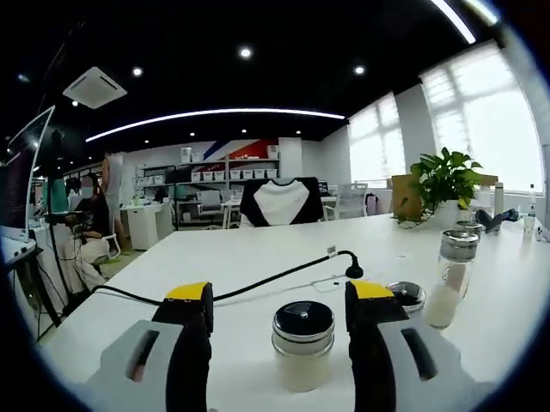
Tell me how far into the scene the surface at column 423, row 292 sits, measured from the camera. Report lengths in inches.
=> 4.1in
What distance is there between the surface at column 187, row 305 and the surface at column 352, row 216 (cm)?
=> 246.7cm
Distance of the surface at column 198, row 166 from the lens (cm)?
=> 464.6cm
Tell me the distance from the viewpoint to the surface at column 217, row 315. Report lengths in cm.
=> 21.5cm
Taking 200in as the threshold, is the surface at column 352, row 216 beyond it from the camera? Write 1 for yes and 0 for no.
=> 0
